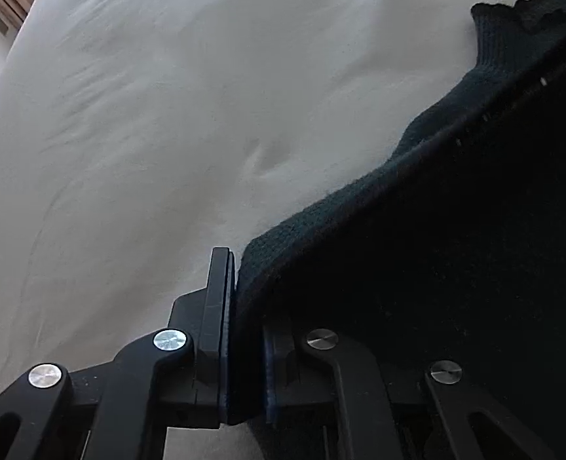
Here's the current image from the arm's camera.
- depth of pixel 55,188: 271 mm
- pixel 183,74 distance from viewpoint: 286 mm
- viewer distance to pixel 471,71: 184 mm
- pixel 405,105 distance to camera: 209 mm
- depth to pixel 54,57: 398 mm
- depth reading for pixel 377,132: 208 mm
- pixel 38,400 observed depth: 59 mm
